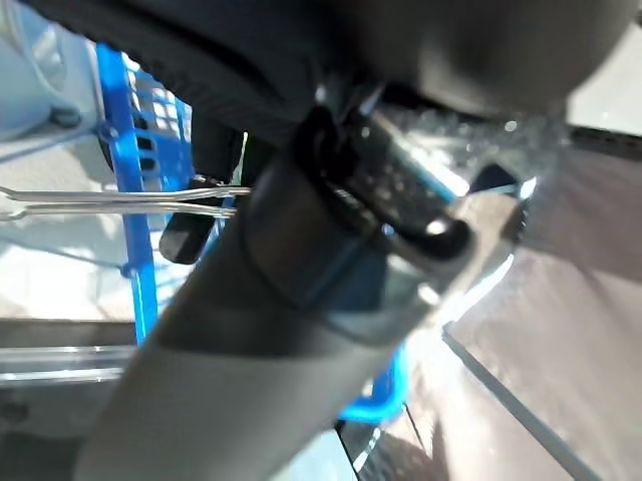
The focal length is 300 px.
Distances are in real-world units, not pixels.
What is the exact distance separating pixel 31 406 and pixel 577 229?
3.280 ft

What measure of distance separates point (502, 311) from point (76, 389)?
85.0 cm

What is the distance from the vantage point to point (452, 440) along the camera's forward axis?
76.8 cm

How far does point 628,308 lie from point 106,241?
936 millimetres

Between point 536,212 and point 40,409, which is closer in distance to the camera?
point 40,409

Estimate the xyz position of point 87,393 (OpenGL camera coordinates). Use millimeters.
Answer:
(-371, -217, -474)

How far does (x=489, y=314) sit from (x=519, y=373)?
0.469 feet

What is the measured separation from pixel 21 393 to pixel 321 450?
65.6cm

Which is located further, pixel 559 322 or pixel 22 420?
pixel 559 322

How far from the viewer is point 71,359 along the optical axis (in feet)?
1.554

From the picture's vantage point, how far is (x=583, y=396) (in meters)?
0.560

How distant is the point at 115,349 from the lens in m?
0.522

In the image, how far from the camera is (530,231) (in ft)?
2.279

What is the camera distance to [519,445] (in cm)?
67.1

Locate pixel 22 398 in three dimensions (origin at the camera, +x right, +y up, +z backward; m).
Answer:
(-0.441, -0.210, -0.434)

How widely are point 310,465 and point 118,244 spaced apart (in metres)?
0.680

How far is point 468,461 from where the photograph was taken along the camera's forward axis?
74.0cm

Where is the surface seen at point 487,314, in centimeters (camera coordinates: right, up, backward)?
(40.1, -14.3, -73.9)

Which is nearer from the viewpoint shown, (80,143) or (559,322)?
(80,143)

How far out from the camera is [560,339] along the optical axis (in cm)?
61.7

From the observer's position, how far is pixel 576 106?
400 mm
